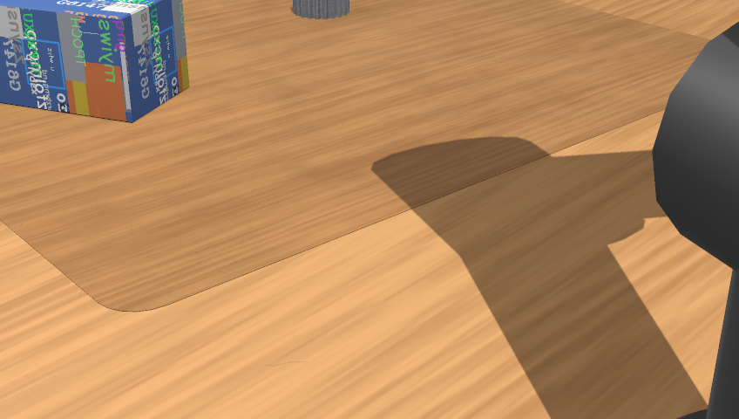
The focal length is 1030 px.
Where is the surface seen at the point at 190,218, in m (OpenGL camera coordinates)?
(-0.074, -0.004, -0.423)

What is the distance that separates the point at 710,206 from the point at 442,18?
0.51m

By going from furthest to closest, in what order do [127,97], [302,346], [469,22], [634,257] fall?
[469,22] > [127,97] > [634,257] > [302,346]

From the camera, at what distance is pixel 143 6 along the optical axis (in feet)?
1.68

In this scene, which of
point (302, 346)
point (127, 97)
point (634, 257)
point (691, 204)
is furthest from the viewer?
point (127, 97)

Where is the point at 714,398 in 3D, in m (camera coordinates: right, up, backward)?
(0.073, -0.040, -0.219)

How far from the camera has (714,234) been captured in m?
0.20

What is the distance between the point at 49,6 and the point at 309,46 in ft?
0.56

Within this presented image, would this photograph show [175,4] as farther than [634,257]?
Yes

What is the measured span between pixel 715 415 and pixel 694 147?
0.06 metres

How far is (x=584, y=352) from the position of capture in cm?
33.7

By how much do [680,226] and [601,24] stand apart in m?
0.48

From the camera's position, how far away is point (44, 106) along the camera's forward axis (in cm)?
53.3

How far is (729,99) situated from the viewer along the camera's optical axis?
19.2 centimetres

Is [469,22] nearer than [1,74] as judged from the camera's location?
No

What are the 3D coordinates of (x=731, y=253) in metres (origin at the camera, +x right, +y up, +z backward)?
(0.070, -0.008, -0.198)

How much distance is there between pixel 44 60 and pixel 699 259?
13.02 inches

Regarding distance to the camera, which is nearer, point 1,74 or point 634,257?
point 634,257

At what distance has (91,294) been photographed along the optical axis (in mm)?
369

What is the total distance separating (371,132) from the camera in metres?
0.51

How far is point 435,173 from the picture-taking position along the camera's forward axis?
0.46m

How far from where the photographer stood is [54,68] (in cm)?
52.1

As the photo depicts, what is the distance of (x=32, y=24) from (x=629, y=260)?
0.31 meters
